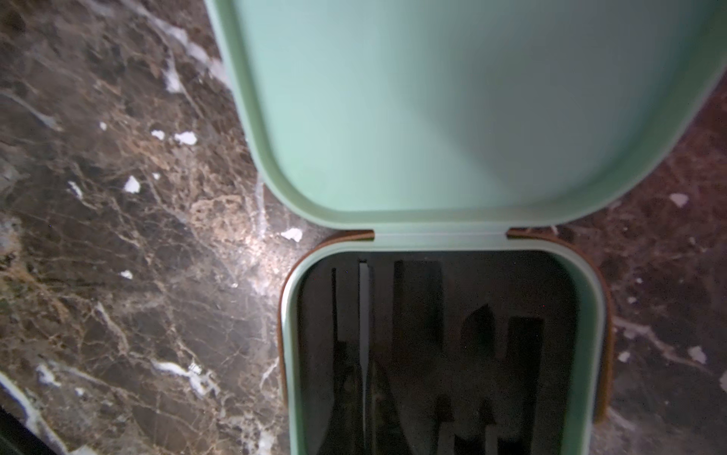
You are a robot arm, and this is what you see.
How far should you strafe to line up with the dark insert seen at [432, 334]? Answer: Right by 2.9 centimeters
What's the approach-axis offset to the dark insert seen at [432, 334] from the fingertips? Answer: 1.5 centimeters
